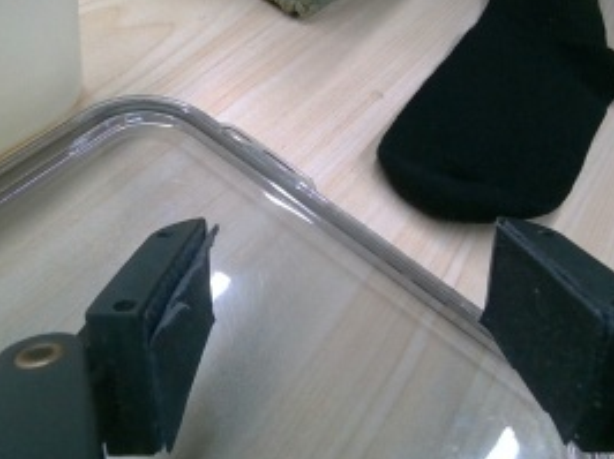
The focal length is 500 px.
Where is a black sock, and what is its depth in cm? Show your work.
Pixel: (490, 134)
Edge pixels: (451, 54), (593, 136)
Size in pixels = √((593 − 451)² + (136 − 54)²) = 164 px
Actual size ≈ 7.8 cm
Distance = focal length × actual size ÷ size in pixels = 500 × 7.8 ÷ 164 = 23.8 cm
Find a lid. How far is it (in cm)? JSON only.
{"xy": [361, 400], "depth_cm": 14.6}
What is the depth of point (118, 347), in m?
0.068
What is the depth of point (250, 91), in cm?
20.3
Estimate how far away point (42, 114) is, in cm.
16.1
